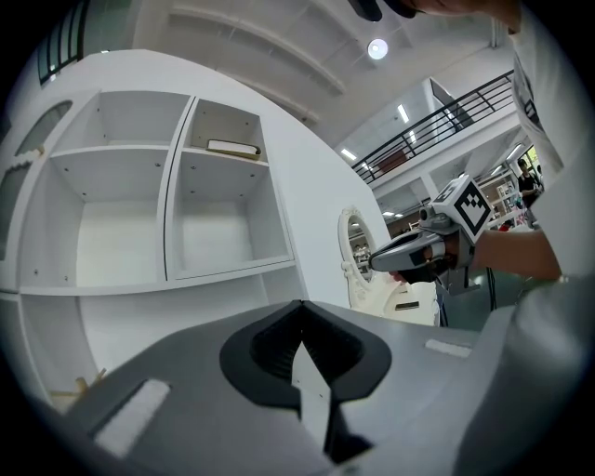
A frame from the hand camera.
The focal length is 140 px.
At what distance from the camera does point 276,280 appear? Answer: 0.457 m
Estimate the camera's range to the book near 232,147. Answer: 0.339 m
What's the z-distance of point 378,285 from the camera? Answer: 1.048 m
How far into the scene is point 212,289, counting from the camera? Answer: 0.426 m
